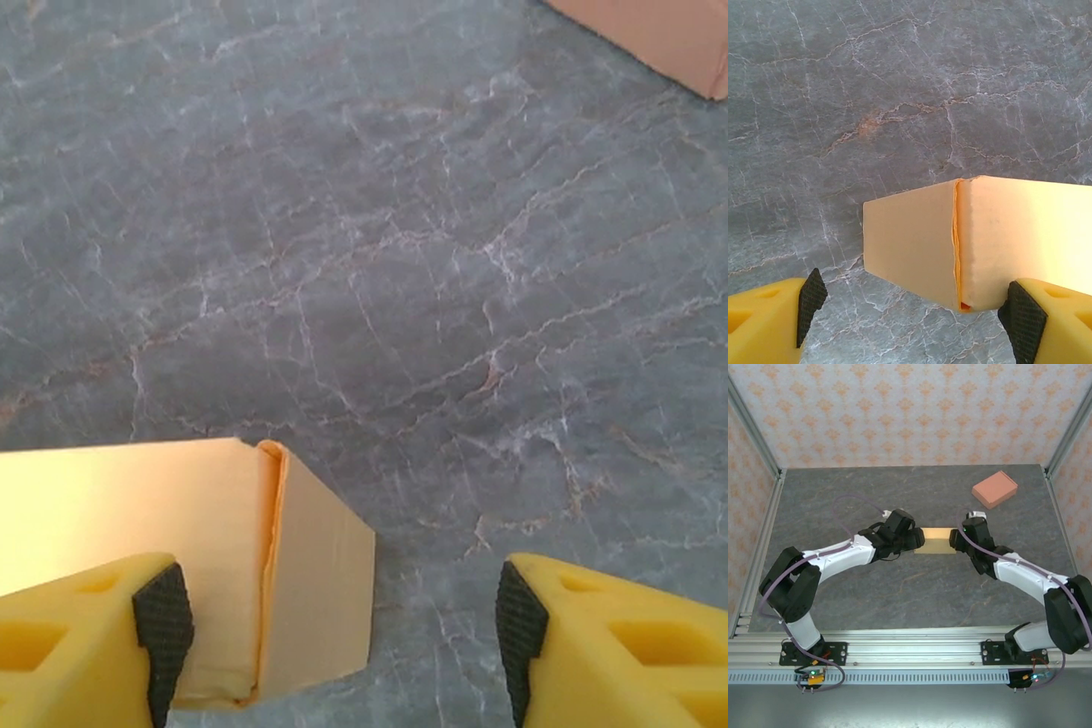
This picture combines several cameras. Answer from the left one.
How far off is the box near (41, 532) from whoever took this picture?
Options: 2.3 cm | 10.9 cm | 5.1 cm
10.9 cm
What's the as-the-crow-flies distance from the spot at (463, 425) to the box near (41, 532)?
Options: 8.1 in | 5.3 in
5.3 in
